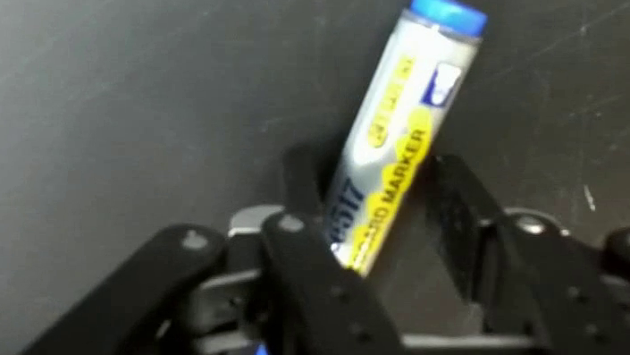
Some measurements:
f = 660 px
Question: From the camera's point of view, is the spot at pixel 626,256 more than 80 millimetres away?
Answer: yes

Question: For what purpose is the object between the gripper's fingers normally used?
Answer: Writing on boards

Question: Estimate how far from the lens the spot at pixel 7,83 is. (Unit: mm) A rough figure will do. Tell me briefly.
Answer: The camera is 155 millimetres from the spot at pixel 7,83.

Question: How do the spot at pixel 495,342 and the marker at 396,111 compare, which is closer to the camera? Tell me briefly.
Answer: That would be the spot at pixel 495,342.

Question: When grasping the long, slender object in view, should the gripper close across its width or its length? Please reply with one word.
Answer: Width

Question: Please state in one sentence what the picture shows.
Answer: A board marker with a blue end and a white and yellow label lies between the black fingers of a gripper, above a dark, scratched surface.

